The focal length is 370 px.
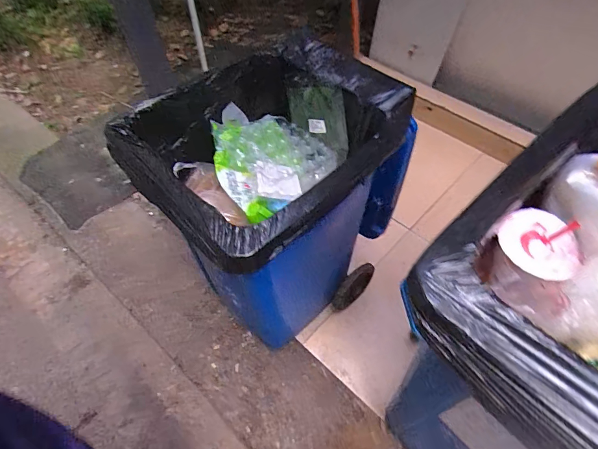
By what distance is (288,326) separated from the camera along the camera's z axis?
110.1 centimetres

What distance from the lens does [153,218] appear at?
141.8cm

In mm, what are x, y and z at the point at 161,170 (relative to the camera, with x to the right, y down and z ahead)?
(-219, -86, 593)

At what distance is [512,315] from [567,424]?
0.277ft

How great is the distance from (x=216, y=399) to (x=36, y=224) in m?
0.98

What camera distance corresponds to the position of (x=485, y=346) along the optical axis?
1.014ft

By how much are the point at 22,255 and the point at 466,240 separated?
1551mm

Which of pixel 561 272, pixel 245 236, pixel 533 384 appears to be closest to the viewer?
pixel 533 384

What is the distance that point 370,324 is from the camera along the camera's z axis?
1.14 m

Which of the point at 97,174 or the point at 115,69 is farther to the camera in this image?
the point at 115,69

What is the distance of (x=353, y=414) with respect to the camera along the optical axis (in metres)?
1.02

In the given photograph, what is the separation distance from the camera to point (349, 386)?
106.9 centimetres

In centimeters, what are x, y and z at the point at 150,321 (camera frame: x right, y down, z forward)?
(-48.8, 31.8, 122.4)

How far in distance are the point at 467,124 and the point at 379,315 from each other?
115.0cm

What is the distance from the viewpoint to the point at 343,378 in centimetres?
108.0

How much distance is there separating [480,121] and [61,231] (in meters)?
1.88

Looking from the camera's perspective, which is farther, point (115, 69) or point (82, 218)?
point (115, 69)

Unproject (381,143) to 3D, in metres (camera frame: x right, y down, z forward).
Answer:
(0.153, -0.150, 0.690)

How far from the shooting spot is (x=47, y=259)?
1.38 meters

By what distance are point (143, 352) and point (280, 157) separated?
0.80 m

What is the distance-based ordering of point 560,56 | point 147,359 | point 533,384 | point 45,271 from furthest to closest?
point 560,56, point 45,271, point 147,359, point 533,384

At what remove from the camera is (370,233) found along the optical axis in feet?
3.42
